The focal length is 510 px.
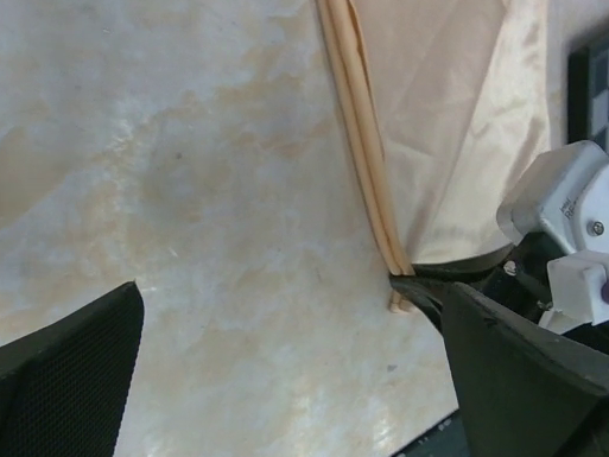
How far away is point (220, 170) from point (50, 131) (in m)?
0.077

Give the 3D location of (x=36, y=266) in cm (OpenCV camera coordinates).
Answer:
(-10.2, 1.4, 19.1)

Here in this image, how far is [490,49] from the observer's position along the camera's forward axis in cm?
37.8

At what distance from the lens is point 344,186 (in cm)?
30.0

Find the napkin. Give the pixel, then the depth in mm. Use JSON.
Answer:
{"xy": [445, 100], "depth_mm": 352}

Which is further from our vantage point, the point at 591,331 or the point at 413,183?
the point at 413,183

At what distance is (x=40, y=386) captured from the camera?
8.7cm

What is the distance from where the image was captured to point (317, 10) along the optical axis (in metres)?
0.260

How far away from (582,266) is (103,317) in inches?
5.57

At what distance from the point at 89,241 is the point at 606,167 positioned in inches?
7.67

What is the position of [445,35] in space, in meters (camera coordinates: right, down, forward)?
(0.092, -0.127, 0.337)

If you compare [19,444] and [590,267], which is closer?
[19,444]

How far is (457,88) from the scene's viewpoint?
0.358 metres

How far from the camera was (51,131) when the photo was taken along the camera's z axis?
186mm

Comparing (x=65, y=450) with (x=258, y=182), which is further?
(x=258, y=182)

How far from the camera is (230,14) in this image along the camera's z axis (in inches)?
8.93

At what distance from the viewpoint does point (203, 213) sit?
0.780 feet

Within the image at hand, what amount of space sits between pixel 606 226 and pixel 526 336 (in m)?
0.100
